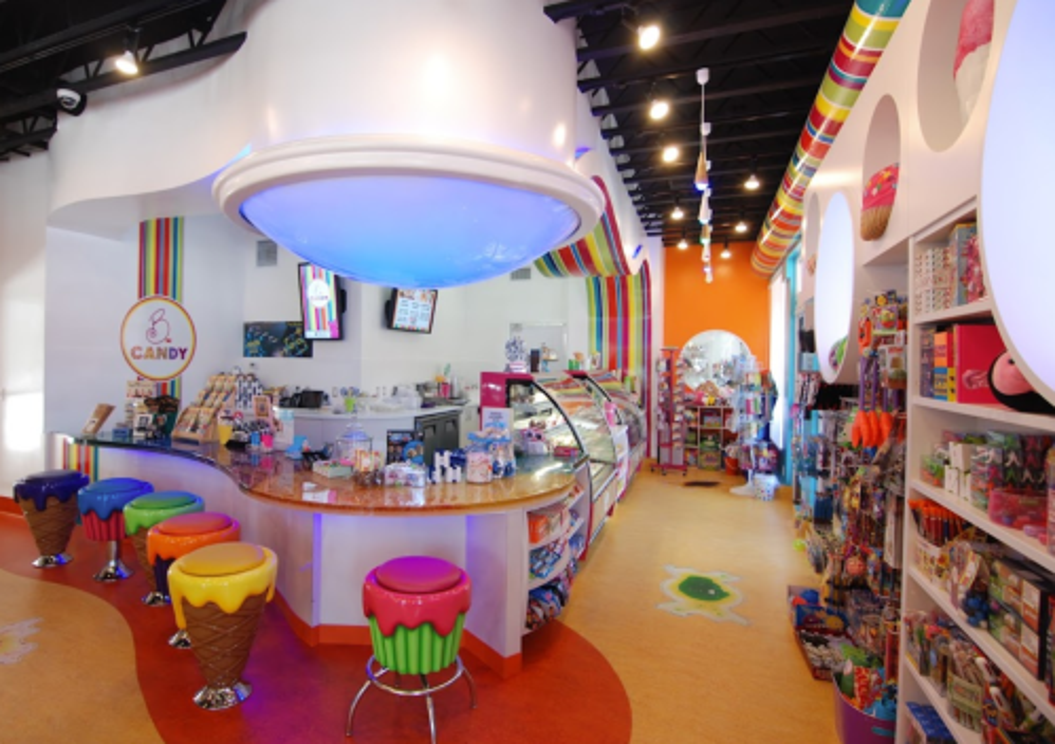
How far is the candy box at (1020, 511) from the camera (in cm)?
168.1
